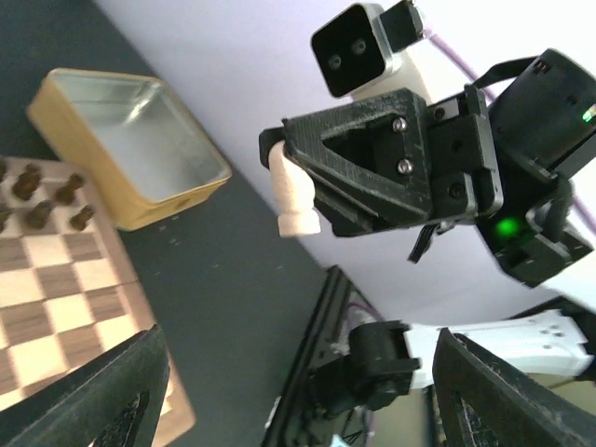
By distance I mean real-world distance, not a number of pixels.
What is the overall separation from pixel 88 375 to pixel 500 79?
0.925 ft

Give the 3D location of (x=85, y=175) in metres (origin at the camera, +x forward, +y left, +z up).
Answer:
(0.381, 0.225, 0.053)

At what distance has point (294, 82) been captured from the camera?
2.132ft

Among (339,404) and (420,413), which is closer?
(339,404)

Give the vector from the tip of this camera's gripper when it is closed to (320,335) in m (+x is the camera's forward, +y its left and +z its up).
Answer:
(0.475, -0.032, -0.138)

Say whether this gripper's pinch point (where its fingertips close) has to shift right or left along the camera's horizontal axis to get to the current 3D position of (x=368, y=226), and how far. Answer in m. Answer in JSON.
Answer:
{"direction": "right", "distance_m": 0.035}

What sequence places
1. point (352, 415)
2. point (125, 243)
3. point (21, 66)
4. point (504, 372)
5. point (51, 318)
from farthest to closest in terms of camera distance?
point (352, 415) > point (21, 66) > point (125, 243) > point (51, 318) > point (504, 372)

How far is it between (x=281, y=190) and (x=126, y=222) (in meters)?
0.312

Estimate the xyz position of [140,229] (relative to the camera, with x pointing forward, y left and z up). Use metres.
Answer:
(0.429, 0.188, -0.004)

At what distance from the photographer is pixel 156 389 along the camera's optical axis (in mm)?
89

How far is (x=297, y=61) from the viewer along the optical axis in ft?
2.089

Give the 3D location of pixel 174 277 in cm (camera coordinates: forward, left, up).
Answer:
(42.8, 14.7, -6.0)

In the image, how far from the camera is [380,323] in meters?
0.444

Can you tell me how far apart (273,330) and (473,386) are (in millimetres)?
453

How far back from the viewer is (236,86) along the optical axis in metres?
0.678

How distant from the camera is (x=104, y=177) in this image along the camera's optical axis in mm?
385

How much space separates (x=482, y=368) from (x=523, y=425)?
1.3 cm

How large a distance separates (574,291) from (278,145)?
12.53 inches

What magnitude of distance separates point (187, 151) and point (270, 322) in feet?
0.930

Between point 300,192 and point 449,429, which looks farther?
point 300,192

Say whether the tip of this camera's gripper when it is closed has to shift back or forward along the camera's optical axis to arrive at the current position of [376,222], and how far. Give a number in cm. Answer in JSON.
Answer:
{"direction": "forward", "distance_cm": 9.7}

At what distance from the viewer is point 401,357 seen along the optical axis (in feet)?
1.345

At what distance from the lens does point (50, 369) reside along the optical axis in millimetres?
262

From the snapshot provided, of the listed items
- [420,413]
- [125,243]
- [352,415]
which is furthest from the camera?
[420,413]

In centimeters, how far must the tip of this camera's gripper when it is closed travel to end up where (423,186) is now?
11.1

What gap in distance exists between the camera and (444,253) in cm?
69.8

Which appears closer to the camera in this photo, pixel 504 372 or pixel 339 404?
pixel 504 372
